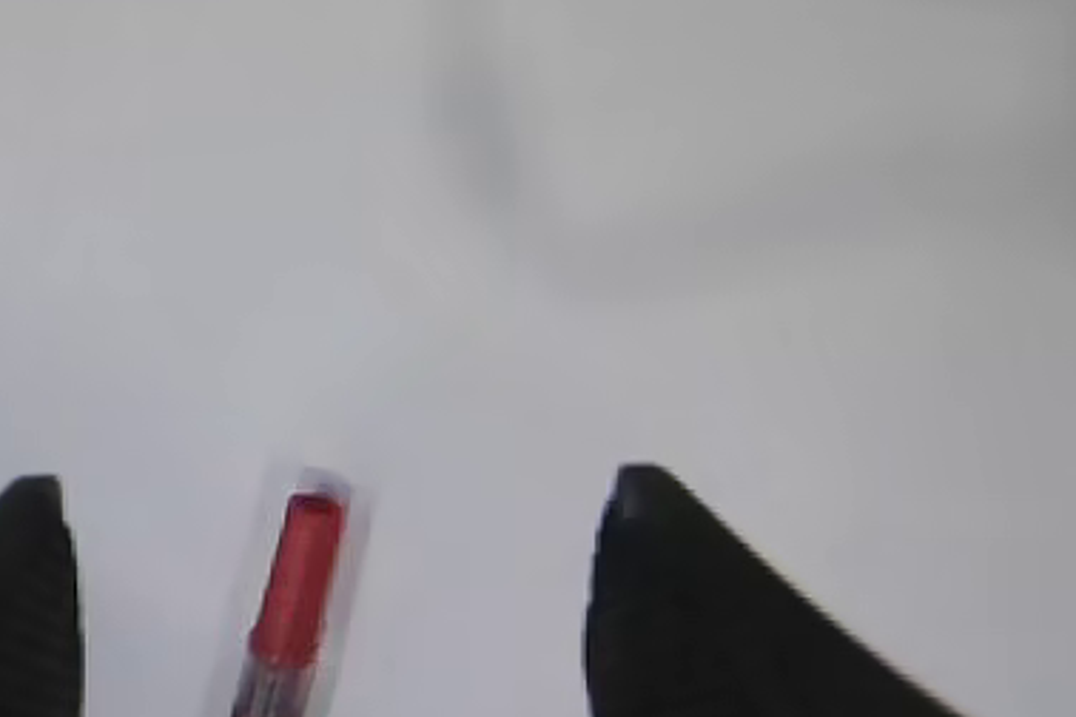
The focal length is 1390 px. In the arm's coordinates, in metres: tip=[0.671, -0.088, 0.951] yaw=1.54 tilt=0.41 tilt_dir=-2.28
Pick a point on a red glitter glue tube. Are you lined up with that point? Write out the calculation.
Red glitter glue tube: at (286, 638)
Spot straight below the gripper: (571, 219)
Error right in the image ~ -0.052 m
Error up in the image ~ -0.085 m
Image right, in the arm's axes = (cos(yaw), sin(yaw)) = (cos(1.54), sin(1.54)) = (0.031, 1.000)
Image up, in the arm's axes = (-sin(yaw), cos(yaw)) = (-1.000, 0.031)
Move = error right * image right + error up * image up = -0.052 * (0.031, 1.000) + (-0.085) * (-1.000, 0.031) = (0.083, -0.055) m
New position = tip + move = (0.671, -0.088) + (0.083, -0.055) = (0.754, -0.143) m
Distance to move = sqrt(0.083**2 + (-0.055)**2) = 0.100 m
Lined up (within 0.02 m)? 0.100 >= 0.02, so no
